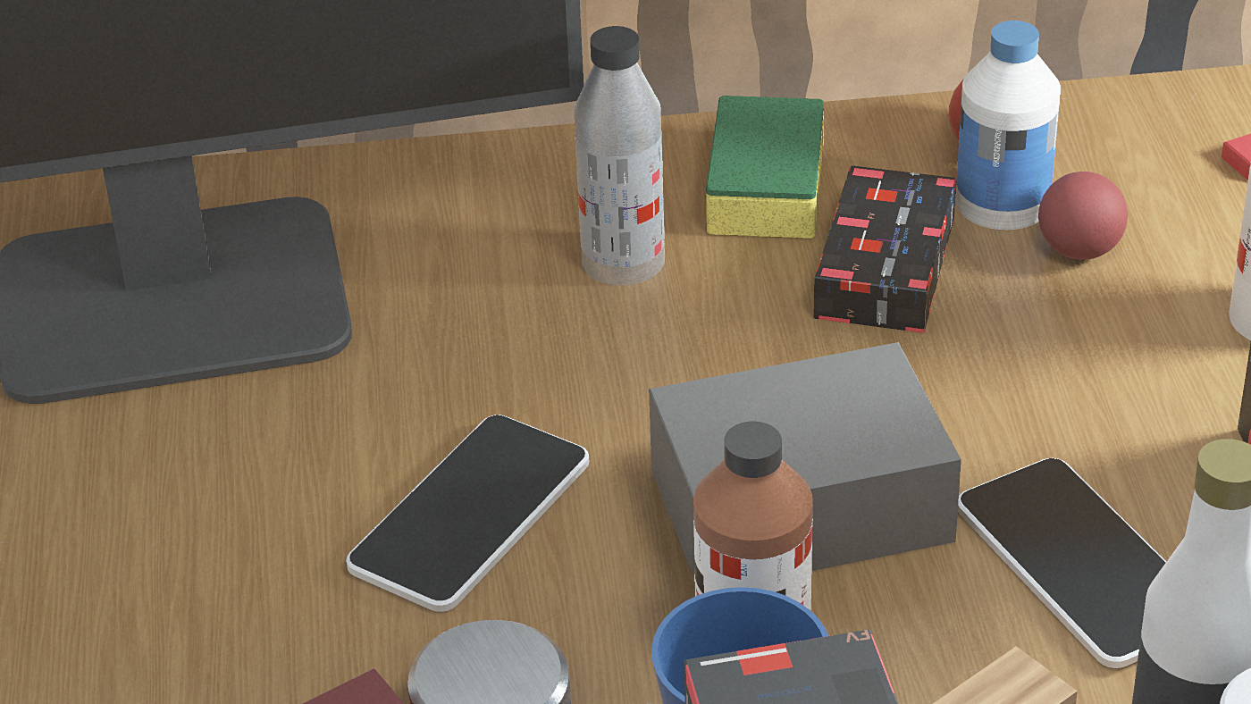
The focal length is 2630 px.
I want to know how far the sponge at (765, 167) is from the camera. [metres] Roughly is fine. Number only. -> 1.7
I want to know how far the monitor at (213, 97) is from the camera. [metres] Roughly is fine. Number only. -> 1.6
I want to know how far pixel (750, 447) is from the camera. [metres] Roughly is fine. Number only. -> 1.4
